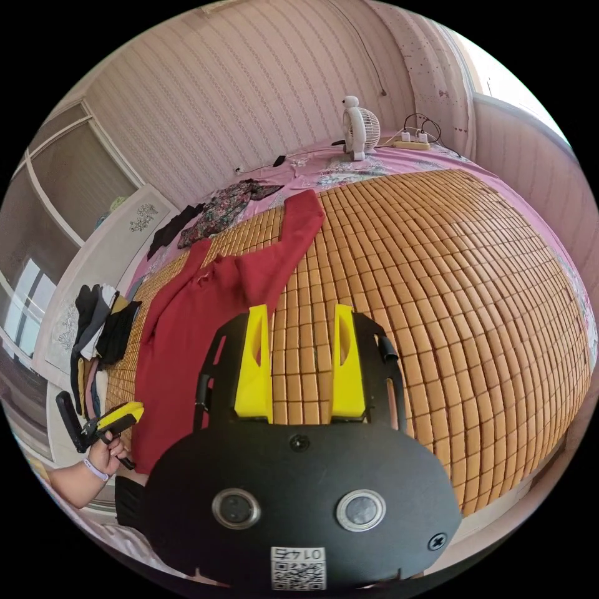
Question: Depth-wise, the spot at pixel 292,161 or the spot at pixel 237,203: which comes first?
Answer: It looks like the spot at pixel 237,203 is nearer.

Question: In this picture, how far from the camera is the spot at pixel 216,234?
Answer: Maybe 72.7 centimeters.

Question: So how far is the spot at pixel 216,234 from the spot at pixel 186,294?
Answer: 35.9 centimeters or so.

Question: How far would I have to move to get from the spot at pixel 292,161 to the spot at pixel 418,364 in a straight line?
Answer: They're about 136.5 centimeters apart.

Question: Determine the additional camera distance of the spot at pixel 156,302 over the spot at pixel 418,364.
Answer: 26.8 centimeters more distance.

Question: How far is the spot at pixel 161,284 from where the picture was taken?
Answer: I'd say 71.8 centimeters.

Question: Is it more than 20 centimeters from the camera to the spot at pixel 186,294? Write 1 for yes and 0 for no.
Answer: 1

